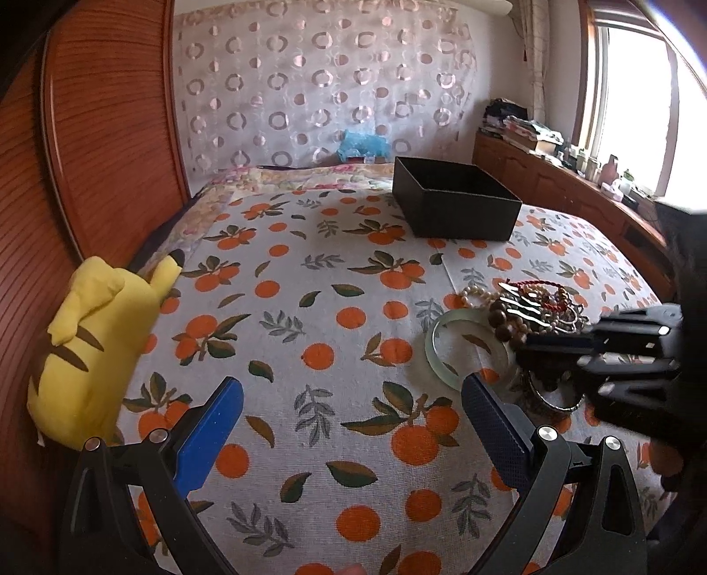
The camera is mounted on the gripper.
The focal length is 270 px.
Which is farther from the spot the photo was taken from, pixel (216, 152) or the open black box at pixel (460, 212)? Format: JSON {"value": "pixel (216, 152)"}
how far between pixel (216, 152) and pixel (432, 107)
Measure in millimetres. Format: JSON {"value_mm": 1707}
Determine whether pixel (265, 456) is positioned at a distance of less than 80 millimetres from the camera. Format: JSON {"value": false}
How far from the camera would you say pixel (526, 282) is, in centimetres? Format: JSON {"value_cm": 23.2}
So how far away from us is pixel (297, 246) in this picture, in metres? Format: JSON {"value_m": 0.266}
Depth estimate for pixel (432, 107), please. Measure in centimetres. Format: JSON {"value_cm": 164.6}
